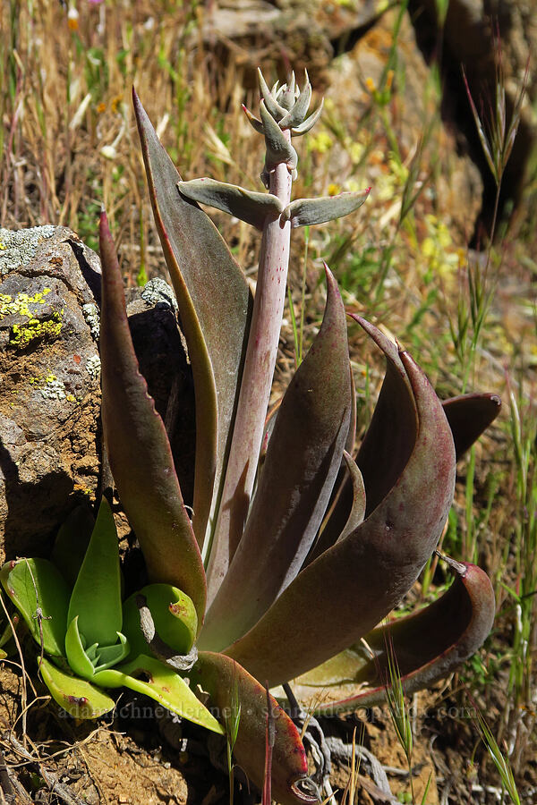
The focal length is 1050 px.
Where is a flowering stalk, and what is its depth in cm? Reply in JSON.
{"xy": [268, 292], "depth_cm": 31.4}
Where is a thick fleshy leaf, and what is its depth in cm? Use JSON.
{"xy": [200, 313], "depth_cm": 32.4}
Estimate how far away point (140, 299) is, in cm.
35.1
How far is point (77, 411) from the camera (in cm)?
32.5
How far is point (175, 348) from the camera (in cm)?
34.3
